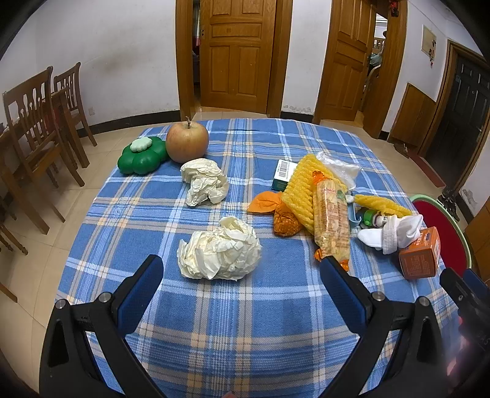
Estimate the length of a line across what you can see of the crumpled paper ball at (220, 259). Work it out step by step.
Actual span ~ 4.5 cm
Opposite edges: (207, 230), (231, 280)
Apparent span = sqrt((231 - 207)**2 + (280 - 230)**2) = 55 px
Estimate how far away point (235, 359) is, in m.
0.112
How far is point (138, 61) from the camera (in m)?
1.169
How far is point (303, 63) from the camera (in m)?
1.300
